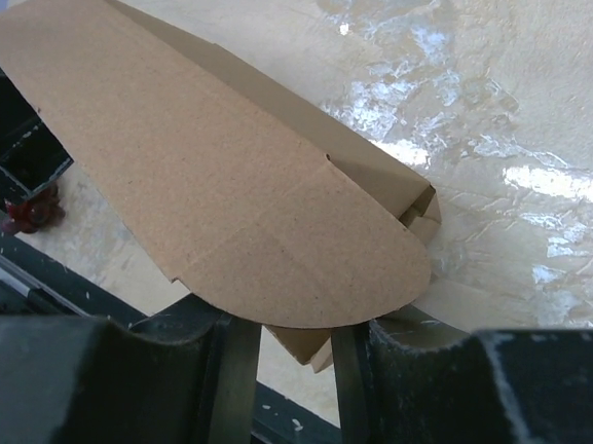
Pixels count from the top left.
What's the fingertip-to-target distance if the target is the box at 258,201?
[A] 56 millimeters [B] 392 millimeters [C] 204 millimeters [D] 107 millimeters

A

